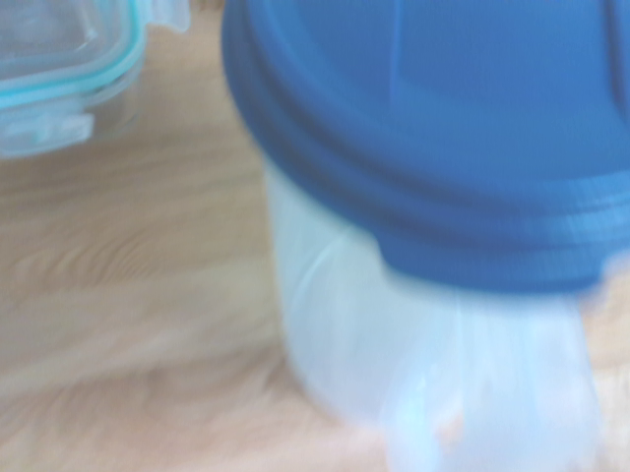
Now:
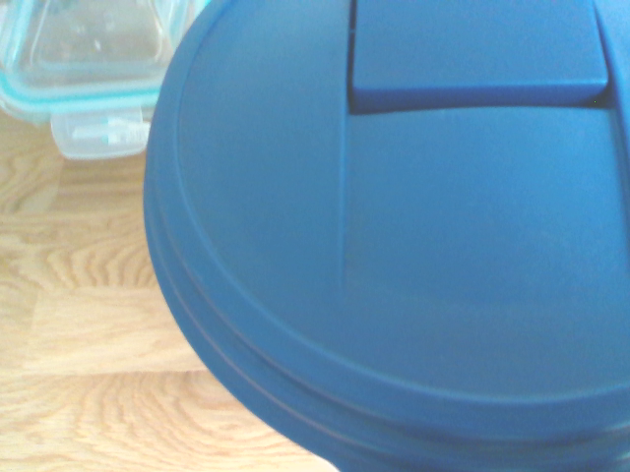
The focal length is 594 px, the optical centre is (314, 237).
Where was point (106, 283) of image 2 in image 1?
[56, 289]
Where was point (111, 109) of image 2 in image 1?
[44, 102]
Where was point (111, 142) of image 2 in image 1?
[43, 138]
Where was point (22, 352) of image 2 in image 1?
out of view
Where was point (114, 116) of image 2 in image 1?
[48, 110]
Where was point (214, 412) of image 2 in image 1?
[189, 409]
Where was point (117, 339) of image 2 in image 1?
[72, 348]
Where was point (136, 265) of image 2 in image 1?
[85, 269]
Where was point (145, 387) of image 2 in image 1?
[109, 394]
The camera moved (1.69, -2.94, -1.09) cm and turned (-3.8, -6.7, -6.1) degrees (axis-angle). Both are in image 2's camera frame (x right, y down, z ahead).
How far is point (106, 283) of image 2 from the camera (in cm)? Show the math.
Same point in image 1: (56, 289)
Lens distortion: small
With the camera's turn undone = (56, 289) rotated by (3.8, 6.7, 6.1) degrees = (133, 225)
Parallax in y = 225 − 283 = -58 px
Pixels from centre = 225 − 237 = -12 px
Depth = (focal length × move down − pixels from centre × move ahead) ÷ parallax = (594 × (-2.94) − (-12) × (-1.09)) ÷ (-58) = (-1746.36 − 13.08) ÷ (-58) = -1759.44 ÷ (-58) = 30.3 cm
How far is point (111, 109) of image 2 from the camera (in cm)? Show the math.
Same point in image 1: (44, 102)
Lens distortion: small
With the camera's turn undone = (44, 102) rotated by (3.8, 6.7, 6.1) degrees = (137, 43)
Parallax in y = 43 − 109 = -66 px
Pixels from centre = 43 − 237 = -194 px
Depth = (focal length × move down − pixels from centre × move ahead) ÷ parallax = (594 × (-2.94) − (-194) × (-1.09)) ÷ (-66) = (-1746.36 − 211.46) ÷ (-66) = -1957.82 ÷ (-66) = 29.7 cm
